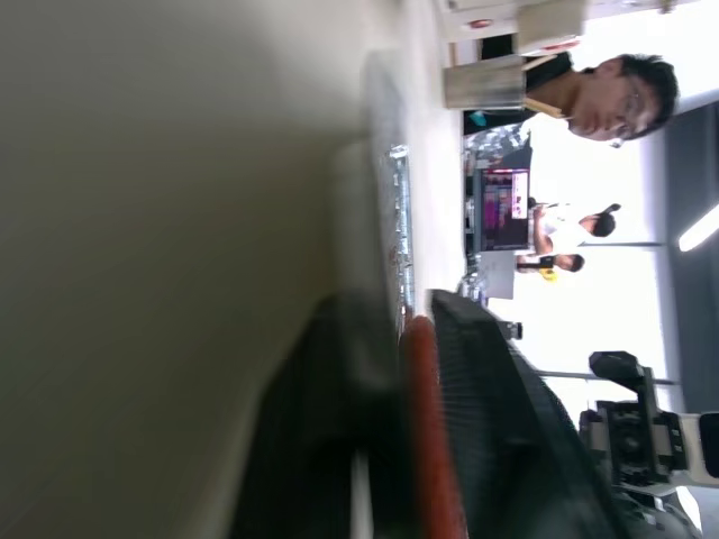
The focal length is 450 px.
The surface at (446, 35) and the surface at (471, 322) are 13 inches apart.
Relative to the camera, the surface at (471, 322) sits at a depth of 3 inches.
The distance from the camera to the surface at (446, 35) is 13 inches.
